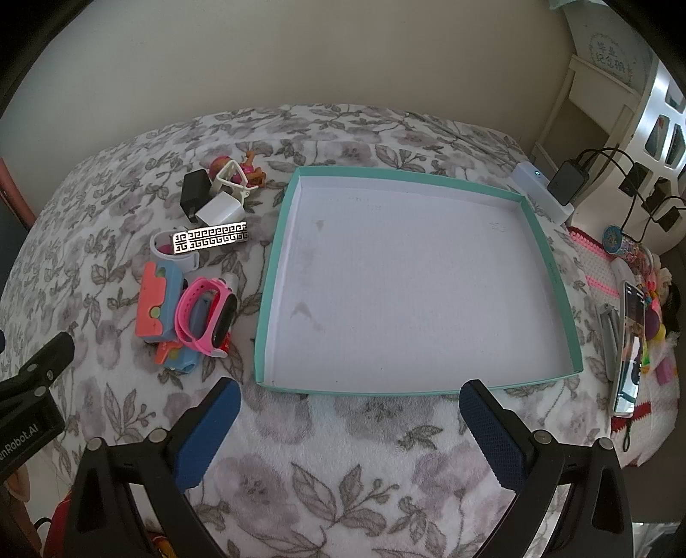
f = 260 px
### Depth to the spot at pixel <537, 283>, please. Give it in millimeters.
241 millimeters.

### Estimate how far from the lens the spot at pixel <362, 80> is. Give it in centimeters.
38.1 centimeters.

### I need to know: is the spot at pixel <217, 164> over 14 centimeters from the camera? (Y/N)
Y.

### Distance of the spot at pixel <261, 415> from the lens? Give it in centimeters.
18.1 centimeters.

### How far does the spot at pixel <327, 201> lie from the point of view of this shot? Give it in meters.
0.274 meters.

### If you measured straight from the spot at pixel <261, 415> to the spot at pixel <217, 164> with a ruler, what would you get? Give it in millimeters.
282 millimeters.

